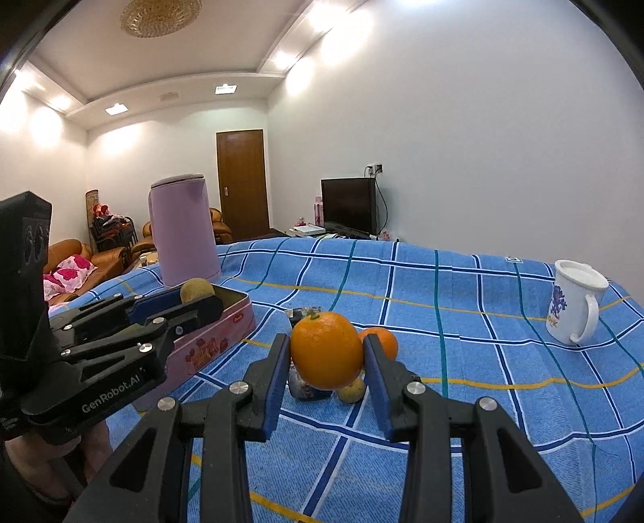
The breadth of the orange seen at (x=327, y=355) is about 3.3 centimeters.
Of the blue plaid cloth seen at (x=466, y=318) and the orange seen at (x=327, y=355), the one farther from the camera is the blue plaid cloth.
